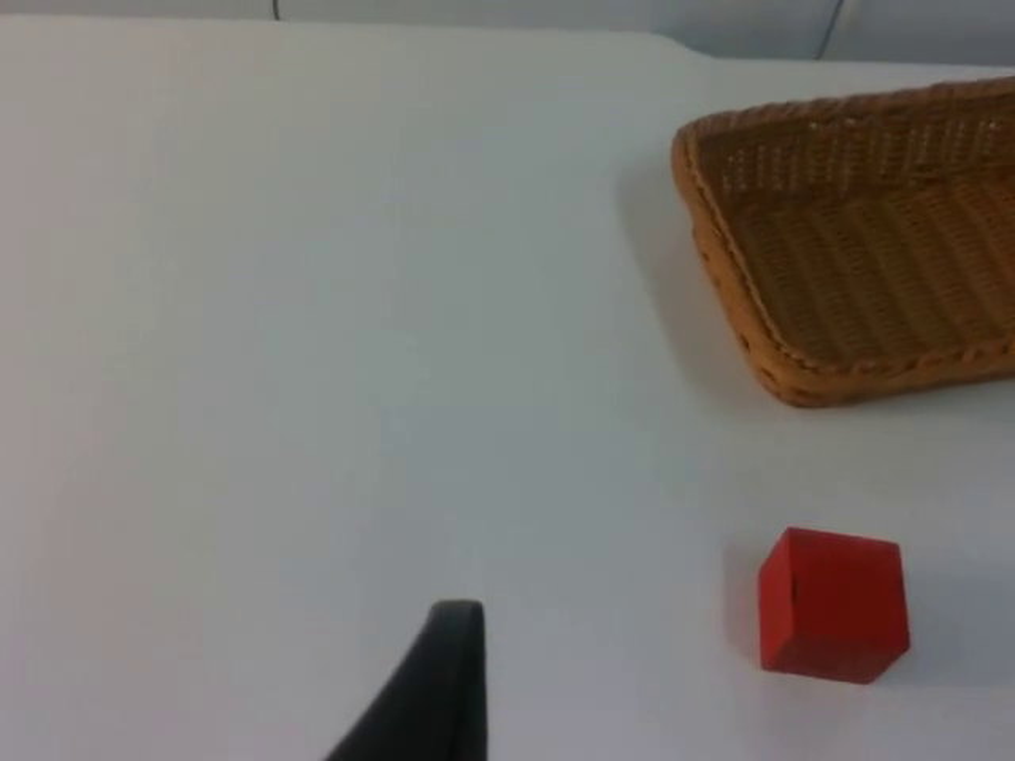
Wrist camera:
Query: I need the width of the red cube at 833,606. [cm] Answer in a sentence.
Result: The red cube at 833,606 is approximately 6.5 cm in width.
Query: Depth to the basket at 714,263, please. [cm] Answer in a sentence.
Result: The range from the camera to the basket at 714,263 is 51.3 cm.
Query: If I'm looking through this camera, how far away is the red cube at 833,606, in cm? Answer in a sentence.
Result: From where the picture was taken, the red cube at 833,606 is about 40.7 cm away.
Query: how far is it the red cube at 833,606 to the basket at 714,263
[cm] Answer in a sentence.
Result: Taking depth into account, the red cube at 833,606 and the basket at 714,263 are 19.1 cm apart.
